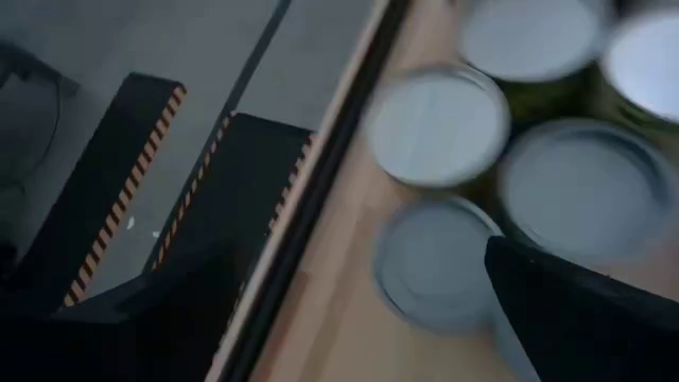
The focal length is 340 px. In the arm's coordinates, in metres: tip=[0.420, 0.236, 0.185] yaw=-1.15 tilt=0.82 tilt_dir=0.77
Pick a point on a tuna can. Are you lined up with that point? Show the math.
Tuna can: pixel (430, 276)
Spot straight below the gripper: (408, 282)
Offset right in the image ≈ 0.010 m
Offset up in the image ≈ 0.003 m
Image right, in the arm's axes = (cos(yaw), sin(yaw)) = (cos(-1.15), sin(-1.15)) = (0.408, -0.913)
Image up, in the arm's axes = (-sin(yaw), cos(yaw)) = (0.913, 0.408)
Move = offset right · image right + offset up · image up = 0.010 · (0.408, -0.913) + 0.003 · (0.913, 0.408) = (0.007, -0.008) m
Goal = tip + move = (0.420, 0.236) + (0.007, -0.008) = (0.427, 0.228) m
Distance to move = √(0.007² + (-0.008)²) = 0.011 m
Lined up (within 0.02 m)? 0.011 < 0.02, so yes
